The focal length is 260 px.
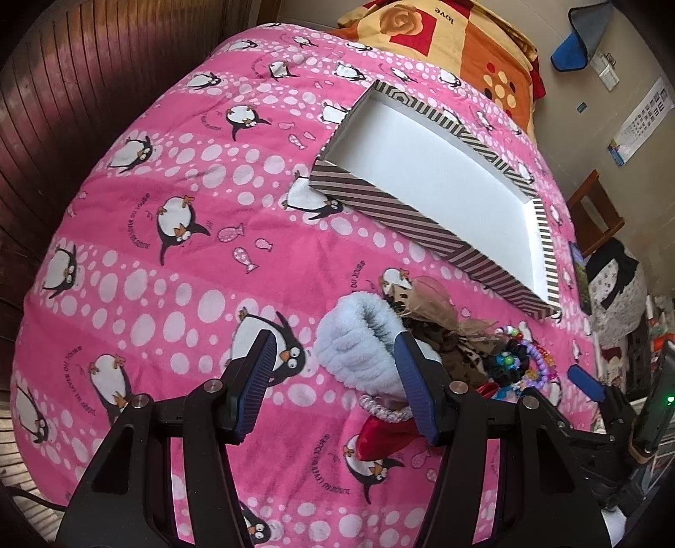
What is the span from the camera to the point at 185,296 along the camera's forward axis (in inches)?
6.21

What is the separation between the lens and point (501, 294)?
24.8 centimetres

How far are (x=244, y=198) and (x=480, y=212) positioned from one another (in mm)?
281

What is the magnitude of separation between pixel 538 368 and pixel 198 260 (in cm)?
38.2

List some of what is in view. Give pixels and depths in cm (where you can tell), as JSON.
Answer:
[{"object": "pale blue fluffy scrunchie", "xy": [354, 342], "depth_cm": 13.9}, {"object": "wooden wall", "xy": [63, 105]}]

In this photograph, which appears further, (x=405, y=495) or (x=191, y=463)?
(x=405, y=495)

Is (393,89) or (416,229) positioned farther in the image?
(393,89)

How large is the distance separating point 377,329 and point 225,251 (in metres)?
0.120

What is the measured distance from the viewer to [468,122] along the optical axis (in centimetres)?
37.1

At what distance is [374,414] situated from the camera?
0.131m

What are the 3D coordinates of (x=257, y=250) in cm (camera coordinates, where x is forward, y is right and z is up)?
(18.7, -5.7, 1.9)

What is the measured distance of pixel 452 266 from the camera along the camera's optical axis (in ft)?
0.794

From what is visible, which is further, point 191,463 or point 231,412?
point 231,412

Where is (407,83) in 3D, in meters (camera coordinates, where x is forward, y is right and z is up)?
(0.352, 0.128, 0.338)

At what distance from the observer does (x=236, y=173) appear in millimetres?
202

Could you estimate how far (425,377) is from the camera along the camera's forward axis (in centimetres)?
8.3

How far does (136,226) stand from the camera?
6.34 inches

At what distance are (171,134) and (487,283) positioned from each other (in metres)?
0.361
